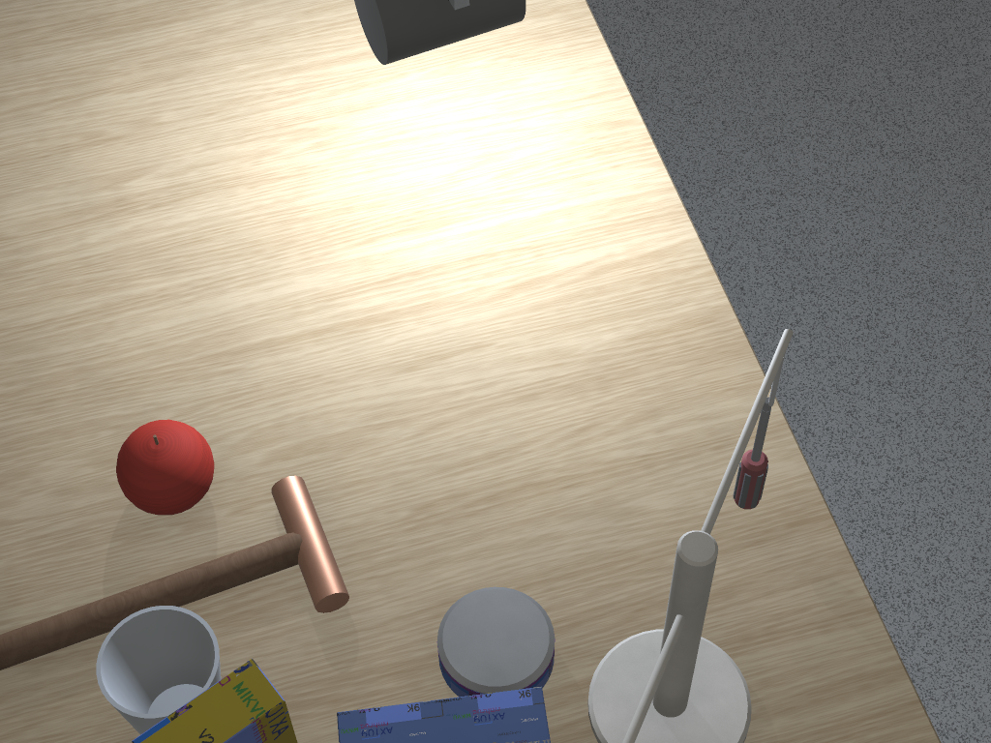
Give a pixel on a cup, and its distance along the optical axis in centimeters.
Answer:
(157, 664), 113.9 centimeters

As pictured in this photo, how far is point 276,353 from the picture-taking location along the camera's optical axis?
1.34 meters

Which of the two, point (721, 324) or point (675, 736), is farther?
point (721, 324)

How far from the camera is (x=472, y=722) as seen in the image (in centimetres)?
106.8

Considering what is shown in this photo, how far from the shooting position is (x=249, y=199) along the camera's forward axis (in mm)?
1443

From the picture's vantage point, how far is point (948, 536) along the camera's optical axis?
2.30 meters

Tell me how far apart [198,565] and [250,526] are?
0.195 ft

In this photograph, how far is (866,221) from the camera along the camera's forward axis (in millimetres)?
2642

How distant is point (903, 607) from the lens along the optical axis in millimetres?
2233

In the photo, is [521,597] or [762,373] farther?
[762,373]

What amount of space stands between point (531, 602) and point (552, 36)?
63.4 centimetres

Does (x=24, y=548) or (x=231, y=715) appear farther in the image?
(x=24, y=548)

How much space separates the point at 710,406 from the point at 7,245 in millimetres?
635

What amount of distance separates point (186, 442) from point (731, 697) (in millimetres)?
448

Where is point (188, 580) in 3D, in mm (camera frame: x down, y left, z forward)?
(156, 229, 1191)

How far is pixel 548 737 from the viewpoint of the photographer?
41.76 inches

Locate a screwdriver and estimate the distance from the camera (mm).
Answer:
(753, 467), 1162 mm

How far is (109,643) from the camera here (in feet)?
3.56

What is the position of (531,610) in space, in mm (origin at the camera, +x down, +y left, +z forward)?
(174, -26, 1162)
